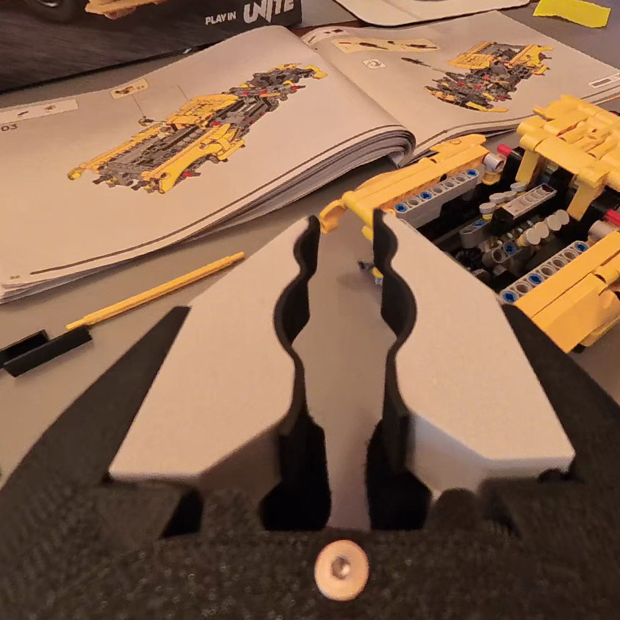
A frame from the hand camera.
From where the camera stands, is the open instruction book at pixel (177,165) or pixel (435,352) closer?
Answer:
pixel (435,352)
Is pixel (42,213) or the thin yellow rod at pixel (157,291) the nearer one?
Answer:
thin yellow rod at pixel (157,291)
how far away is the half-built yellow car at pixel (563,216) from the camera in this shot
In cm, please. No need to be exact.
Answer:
20
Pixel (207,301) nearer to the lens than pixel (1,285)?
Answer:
Yes.
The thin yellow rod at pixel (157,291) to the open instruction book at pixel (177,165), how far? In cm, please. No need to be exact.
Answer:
10
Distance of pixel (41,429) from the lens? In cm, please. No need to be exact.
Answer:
19
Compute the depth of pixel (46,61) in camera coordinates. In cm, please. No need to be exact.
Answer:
35
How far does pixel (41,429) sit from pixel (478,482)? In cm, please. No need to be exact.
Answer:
18
